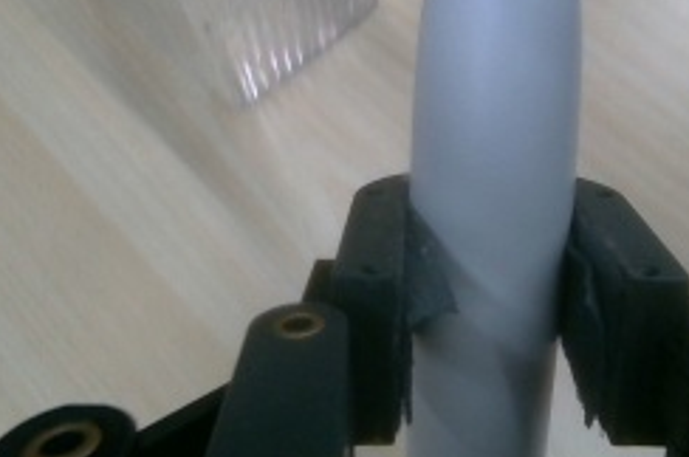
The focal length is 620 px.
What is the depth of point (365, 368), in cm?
7.2
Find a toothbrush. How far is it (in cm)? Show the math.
Position in the image: (498, 111)
Opposite edges: (410, 179), (573, 187)
Size in the image = sqrt((573 - 410)^2 + (187 - 179)^2) = 163 px
Physical size: about 2.3 cm
Distance from the camera = focal length * physical size / size in the image = 620 * 2.3 / 163 = 8.7 cm
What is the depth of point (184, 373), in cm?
19.5
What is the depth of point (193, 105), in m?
0.238
